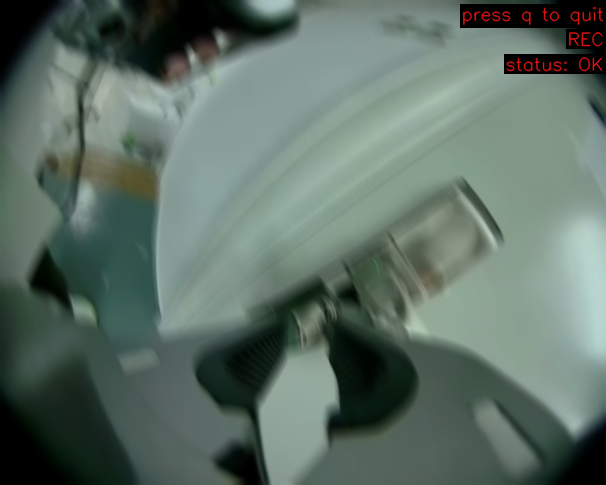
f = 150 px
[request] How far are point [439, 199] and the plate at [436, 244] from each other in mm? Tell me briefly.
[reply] About 44 millimetres apart.
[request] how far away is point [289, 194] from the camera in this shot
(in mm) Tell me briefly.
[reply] 193 millimetres or so.
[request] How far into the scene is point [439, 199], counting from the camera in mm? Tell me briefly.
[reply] Around 111 millimetres.
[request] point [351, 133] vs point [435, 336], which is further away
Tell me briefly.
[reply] Point [351, 133] sits farther back.
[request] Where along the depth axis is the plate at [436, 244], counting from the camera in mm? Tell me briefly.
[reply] It's 106 millimetres away.
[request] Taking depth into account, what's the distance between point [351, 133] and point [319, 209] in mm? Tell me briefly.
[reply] 102 millimetres
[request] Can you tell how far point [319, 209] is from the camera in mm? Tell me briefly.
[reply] 178 millimetres.
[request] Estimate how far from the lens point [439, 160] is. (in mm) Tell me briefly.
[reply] Maybe 112 millimetres.
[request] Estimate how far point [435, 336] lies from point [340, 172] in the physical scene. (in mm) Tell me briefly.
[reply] 197 millimetres
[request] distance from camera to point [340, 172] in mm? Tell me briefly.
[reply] Around 164 millimetres.
